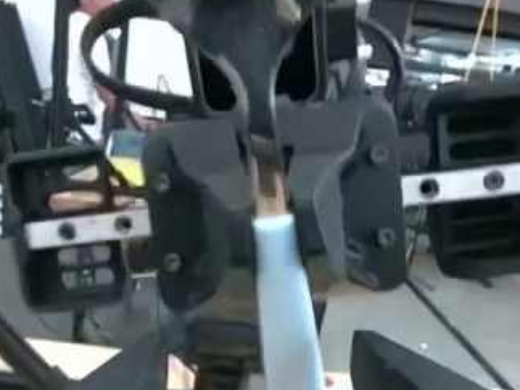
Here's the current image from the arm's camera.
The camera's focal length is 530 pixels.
end effector tip to the light-blue handle @ (290, 369) distance: 0.4 inches.
